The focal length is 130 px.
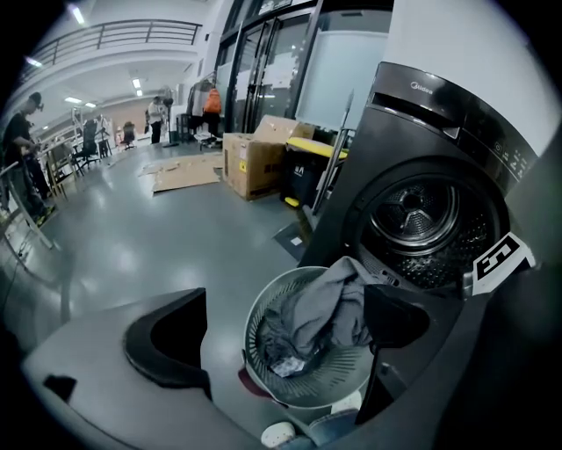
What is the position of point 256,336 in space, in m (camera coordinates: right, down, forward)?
(-0.099, 0.407, 0.394)

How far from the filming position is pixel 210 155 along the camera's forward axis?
1.91 metres

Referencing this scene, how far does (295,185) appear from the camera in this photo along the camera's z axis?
1.04 metres

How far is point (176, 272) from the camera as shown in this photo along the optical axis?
52.3 centimetres

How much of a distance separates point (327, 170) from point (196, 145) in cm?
322.4

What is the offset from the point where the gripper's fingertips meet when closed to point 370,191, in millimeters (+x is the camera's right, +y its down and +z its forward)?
(200, -133, 174)

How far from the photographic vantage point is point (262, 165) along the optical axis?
0.99 m

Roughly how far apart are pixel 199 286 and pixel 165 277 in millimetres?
187

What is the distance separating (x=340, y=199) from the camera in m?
0.34

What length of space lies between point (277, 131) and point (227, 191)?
0.71 m

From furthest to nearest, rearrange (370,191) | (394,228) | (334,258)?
1. (394,228)
2. (334,258)
3. (370,191)

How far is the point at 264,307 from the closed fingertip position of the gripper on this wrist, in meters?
0.35

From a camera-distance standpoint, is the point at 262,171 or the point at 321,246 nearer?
the point at 321,246

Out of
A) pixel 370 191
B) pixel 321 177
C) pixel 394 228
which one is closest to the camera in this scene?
pixel 370 191

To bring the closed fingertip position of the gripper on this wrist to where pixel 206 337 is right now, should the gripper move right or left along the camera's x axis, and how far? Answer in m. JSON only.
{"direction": "left", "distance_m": 0.299}

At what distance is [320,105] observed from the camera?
1.16 m

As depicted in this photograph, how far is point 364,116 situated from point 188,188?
1.37m

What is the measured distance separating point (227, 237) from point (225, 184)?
2.390ft

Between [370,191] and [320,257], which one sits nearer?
[370,191]

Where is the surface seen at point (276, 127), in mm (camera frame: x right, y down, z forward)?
(-73, -901, 1072)

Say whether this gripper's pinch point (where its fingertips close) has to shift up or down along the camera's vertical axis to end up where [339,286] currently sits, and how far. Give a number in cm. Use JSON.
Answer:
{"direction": "down", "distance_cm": 11.9}

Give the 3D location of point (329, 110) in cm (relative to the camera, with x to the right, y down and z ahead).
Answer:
(48.9, -122.1, 112.6)

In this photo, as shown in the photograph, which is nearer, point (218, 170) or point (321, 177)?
point (321, 177)

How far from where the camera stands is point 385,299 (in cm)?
7.1

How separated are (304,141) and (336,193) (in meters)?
0.68

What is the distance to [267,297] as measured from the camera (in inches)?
13.35

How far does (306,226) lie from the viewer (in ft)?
2.67
